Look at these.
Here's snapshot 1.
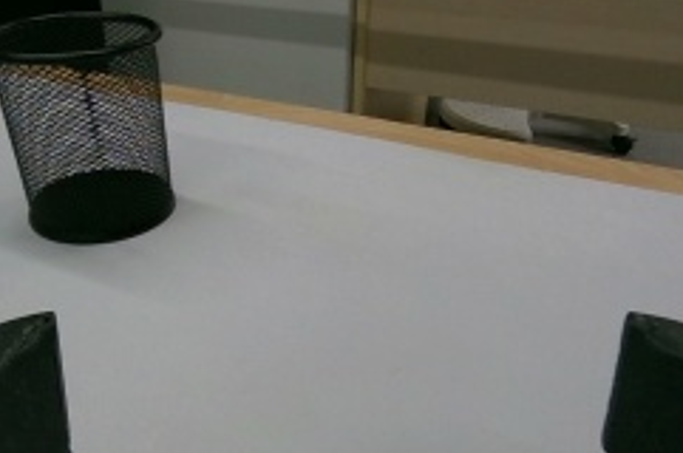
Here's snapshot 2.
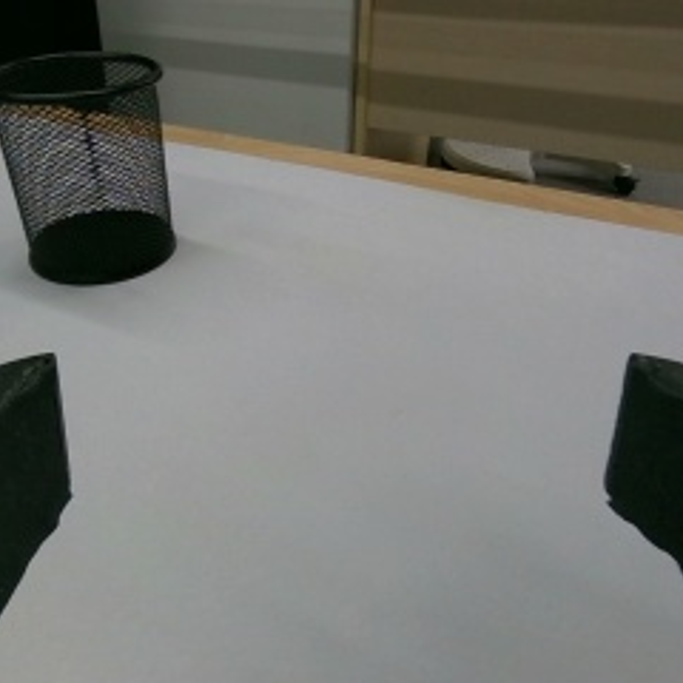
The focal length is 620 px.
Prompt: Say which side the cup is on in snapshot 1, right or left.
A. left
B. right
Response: A. left

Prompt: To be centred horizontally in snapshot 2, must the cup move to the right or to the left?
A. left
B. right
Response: B. right

